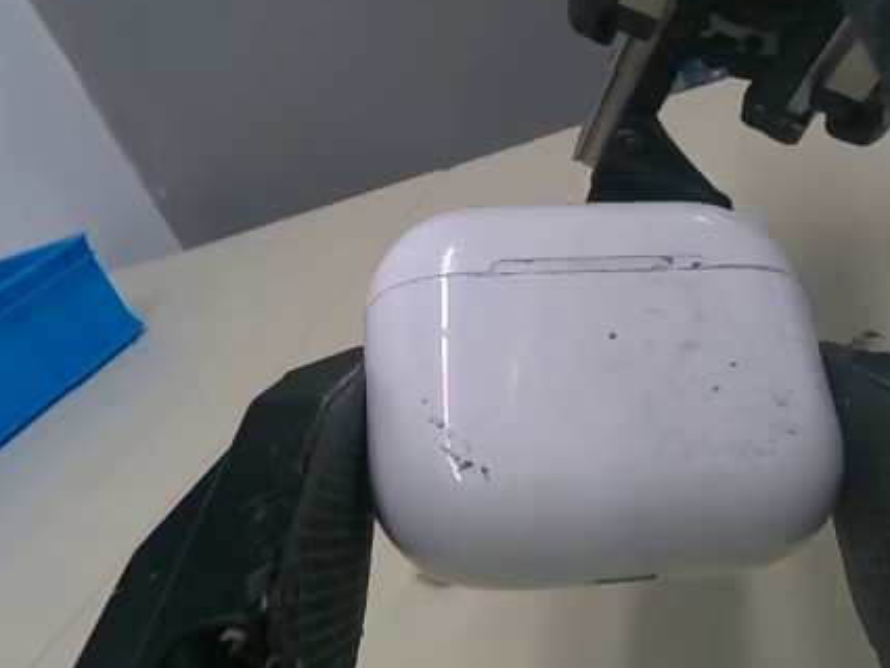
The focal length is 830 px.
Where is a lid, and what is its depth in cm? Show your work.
Location: (662, 233)
Opposite edges: (385, 255), (766, 232)
Apparent size = sqrt((766 - 385)**2 + (255 - 232)**2) = 382 px
True size ~ 4.4 cm
Distance = focal length * true size / apparent size = 830 * 4.4 / 382 = 9.6 cm
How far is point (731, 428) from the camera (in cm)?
8.0
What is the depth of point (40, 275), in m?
0.519
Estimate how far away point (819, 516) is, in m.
0.083
